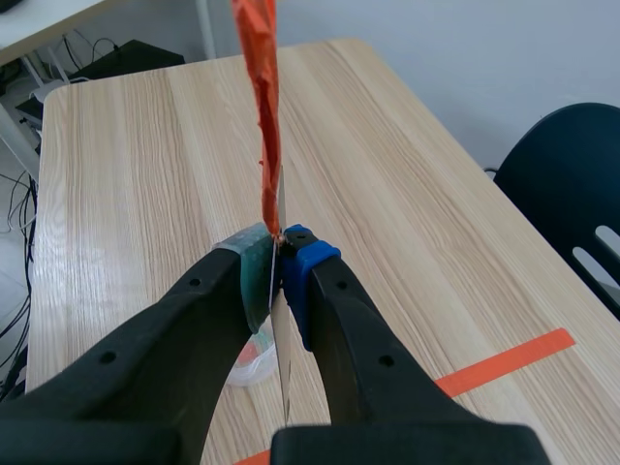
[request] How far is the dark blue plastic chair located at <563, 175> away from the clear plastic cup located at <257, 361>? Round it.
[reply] 50 cm
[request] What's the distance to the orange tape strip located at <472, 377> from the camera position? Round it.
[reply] 38 cm
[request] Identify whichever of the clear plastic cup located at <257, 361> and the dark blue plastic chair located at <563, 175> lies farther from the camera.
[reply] The dark blue plastic chair
